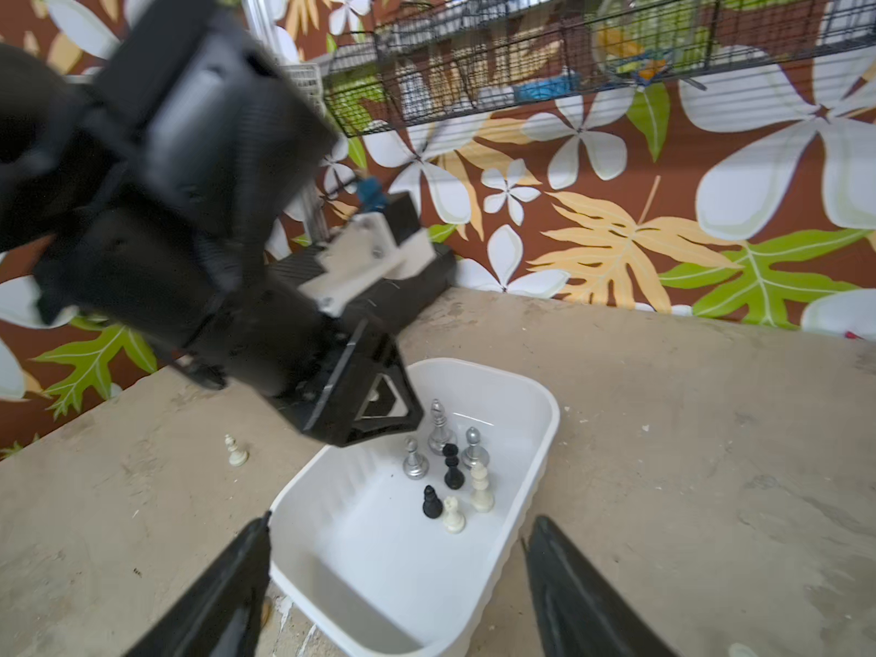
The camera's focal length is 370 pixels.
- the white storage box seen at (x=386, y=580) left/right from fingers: 0.4 in to the left
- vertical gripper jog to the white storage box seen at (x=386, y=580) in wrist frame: 7.9 in down
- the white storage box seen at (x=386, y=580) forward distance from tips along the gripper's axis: 4.3 in
